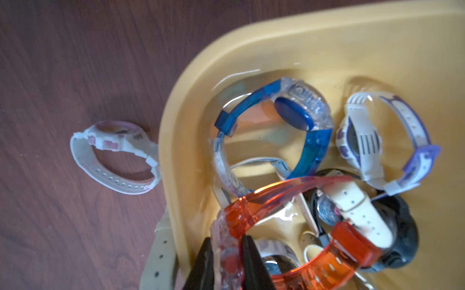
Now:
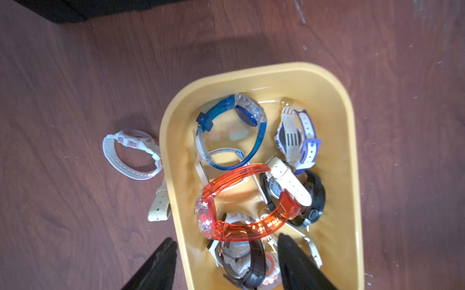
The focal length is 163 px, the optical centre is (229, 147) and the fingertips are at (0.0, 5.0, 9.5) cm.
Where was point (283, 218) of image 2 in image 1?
[350, 265]
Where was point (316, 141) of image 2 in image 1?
[434, 148]
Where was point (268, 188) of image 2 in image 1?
[318, 210]
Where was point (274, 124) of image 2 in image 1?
[335, 119]
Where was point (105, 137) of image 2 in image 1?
[72, 136]
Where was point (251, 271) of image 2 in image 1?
out of view
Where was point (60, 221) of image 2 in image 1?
[23, 239]
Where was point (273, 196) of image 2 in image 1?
[324, 222]
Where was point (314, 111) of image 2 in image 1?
[415, 98]
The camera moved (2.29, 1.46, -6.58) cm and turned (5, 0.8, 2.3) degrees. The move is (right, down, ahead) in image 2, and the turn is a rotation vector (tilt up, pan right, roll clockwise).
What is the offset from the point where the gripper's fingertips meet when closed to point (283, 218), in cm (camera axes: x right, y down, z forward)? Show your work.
Same point in image 1: (350, 265)
Lens distortion: small
With the camera's turn undone = (350, 265) rotated by (-5, -0.8, -2.3) degrees = (360, 281)
Parallax in x = 360 − 283 = 77 px
Pixels from centre = 360 − 229 = 131 px
Depth = (focal length × move right − pixels from centre × move ahead) / parallax = (163 × 2.29 − 131 × (-6.58)) / 77 = (373.27 − (-861.98)) / 77 = 1235.25 / 77 = 16.0 cm
Right of the camera ≈ 5.3 cm
Down from the camera ≈ 6.5 cm
Offset = (right, down, depth) − fingertips = (5.3, 6.5, 16.0) − (0.0, 5.0, 9.5) = (5.3, 1.5, 6.5) cm
Would the fingertips close on that exact spot? no
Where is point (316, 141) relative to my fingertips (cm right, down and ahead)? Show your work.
Same point in image 1: (434, 148)
Lens distortion: small
With the camera's turn undone = (434, 148) rotated by (-5, -0.8, -2.3) degrees = (429, 154)
Parallax in x = 429 − 316 = 113 px
Pixels from centre = 429 − 229 = 200 px
Depth = (focal length × move right − pixels from centre × move ahead) / parallax = (163 × 2.29 − 200 × (-6.58)) / 113 = (373.27 − (-1316)) / 113 = 1689.27 / 113 = 14.9 cm
Right of the camera = (x − centre x) × depth / focal length = (316 − 229) × 14.9 / 163 = 8.0 cm
Down from the camera = (y − centre y) × depth / focal length = (141 − 147) × 14.9 / 163 = -0.5 cm
Offset = (right, down, depth) − fingertips = (8.0, -0.5, 14.9) − (0.0, 5.0, 9.5) = (8.0, -5.5, 5.4) cm
Would the fingertips close on that exact spot? no
